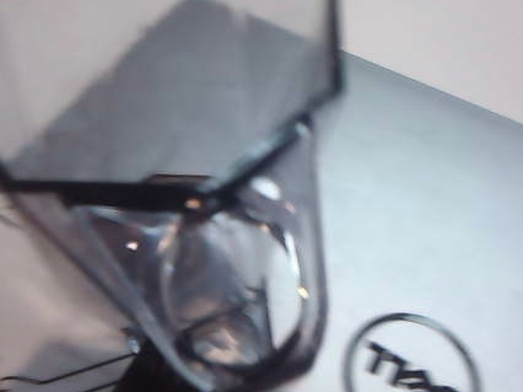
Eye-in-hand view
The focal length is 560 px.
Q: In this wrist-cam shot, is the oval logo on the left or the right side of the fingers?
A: right
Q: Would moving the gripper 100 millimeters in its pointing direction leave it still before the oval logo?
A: No
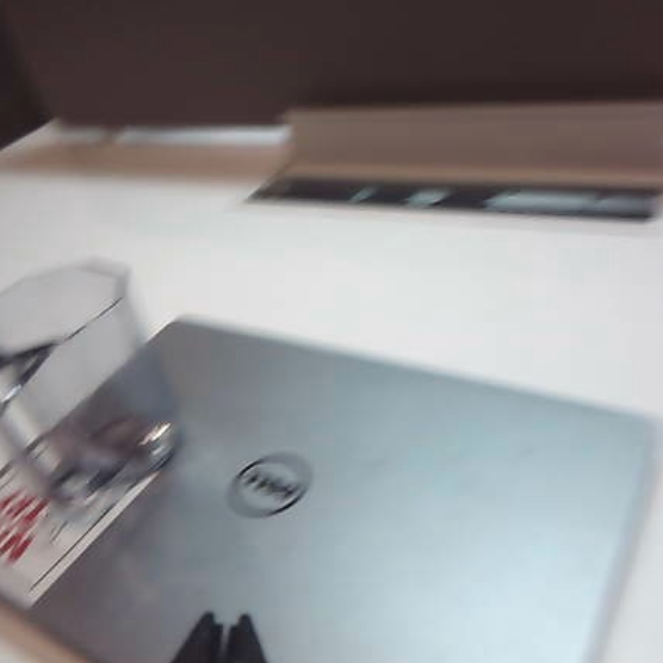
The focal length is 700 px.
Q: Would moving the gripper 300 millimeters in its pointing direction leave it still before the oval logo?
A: No
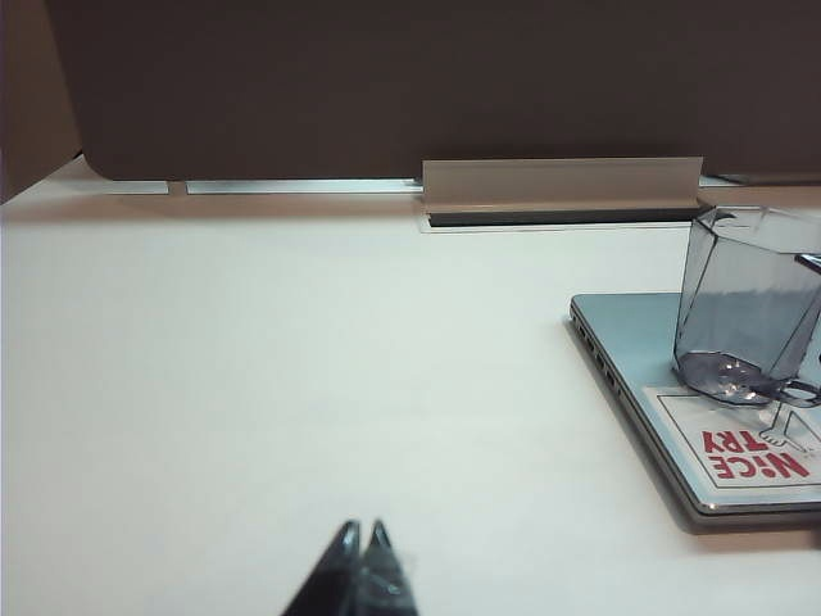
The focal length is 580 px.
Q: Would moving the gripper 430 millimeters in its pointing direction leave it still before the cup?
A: No
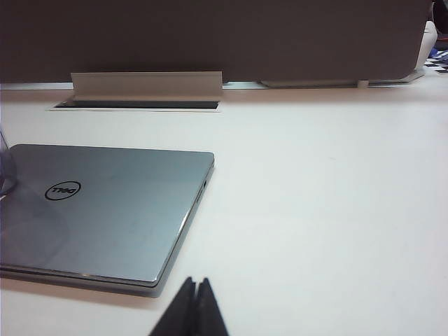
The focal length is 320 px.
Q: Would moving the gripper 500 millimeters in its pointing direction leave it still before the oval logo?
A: No
